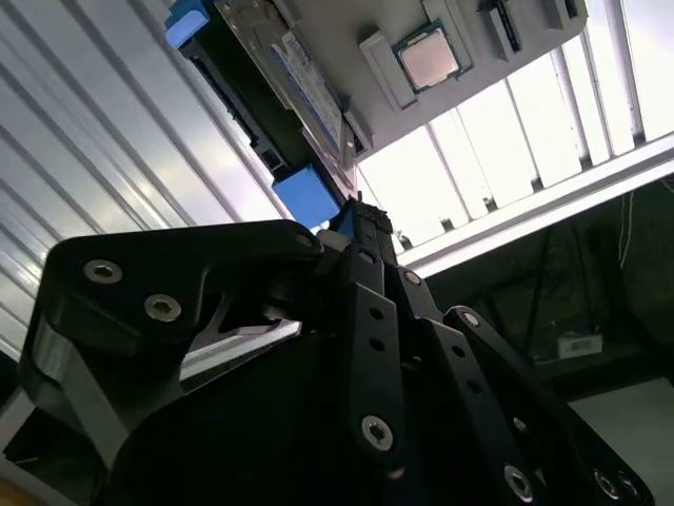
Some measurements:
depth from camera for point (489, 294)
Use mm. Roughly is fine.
1397 millimetres
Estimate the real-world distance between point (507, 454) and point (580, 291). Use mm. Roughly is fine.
1535 millimetres
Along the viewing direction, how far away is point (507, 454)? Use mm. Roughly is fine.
70 millimetres
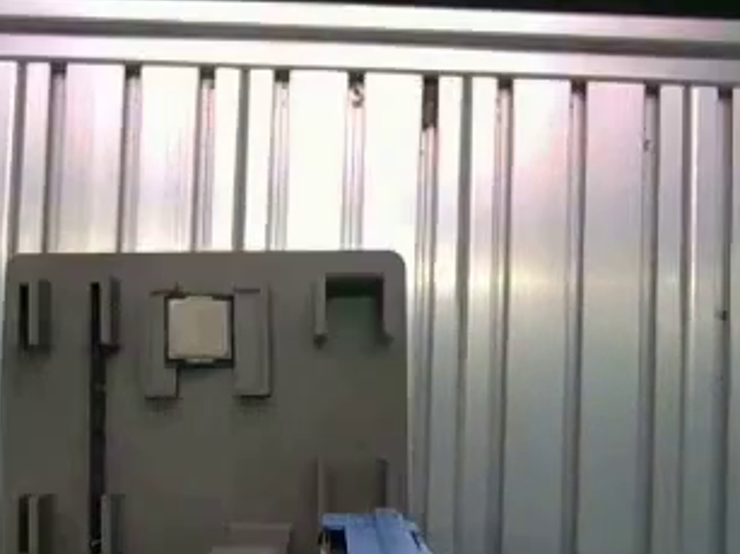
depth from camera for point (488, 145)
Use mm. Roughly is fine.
527 millimetres
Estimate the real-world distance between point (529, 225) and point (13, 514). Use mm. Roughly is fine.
306 millimetres
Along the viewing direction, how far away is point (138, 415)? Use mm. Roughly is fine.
487 millimetres
